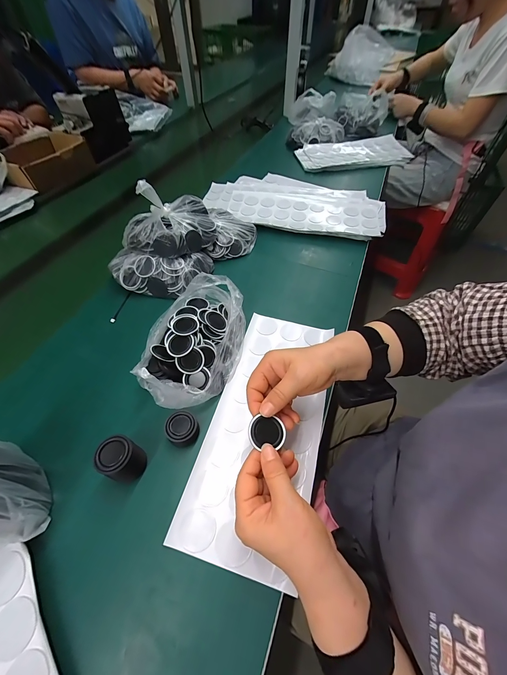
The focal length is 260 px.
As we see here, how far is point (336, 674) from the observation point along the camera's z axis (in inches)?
7.20

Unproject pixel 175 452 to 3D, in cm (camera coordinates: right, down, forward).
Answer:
(-9.8, 14.6, 33.3)

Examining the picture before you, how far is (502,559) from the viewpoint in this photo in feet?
0.557

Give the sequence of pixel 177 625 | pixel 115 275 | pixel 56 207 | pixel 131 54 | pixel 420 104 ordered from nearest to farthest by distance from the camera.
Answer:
1. pixel 177 625
2. pixel 115 275
3. pixel 56 207
4. pixel 420 104
5. pixel 131 54

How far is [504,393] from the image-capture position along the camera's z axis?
0.750 ft

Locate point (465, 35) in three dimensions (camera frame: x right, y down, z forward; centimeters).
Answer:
(67.6, -96.4, 84.0)

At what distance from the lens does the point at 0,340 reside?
60.7 cm

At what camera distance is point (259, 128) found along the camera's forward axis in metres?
1.018

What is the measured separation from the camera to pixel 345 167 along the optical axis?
789mm

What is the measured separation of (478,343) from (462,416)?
8.5 cm

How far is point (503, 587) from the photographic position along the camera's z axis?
0.535 feet

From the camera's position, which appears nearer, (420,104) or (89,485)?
(89,485)

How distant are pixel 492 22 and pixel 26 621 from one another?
1580 mm

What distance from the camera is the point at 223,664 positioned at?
230mm

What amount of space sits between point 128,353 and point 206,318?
144 mm

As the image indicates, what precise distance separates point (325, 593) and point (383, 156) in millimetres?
1021

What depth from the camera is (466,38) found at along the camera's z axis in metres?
0.835

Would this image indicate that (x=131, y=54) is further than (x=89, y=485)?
Yes

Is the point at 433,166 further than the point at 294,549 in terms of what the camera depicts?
Yes

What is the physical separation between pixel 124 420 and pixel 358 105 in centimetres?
119.9

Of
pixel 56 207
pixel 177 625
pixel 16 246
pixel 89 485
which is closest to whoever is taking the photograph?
pixel 177 625

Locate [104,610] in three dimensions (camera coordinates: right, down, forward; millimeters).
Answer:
(-137, 251, 243)

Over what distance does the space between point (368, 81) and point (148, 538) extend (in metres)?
1.949
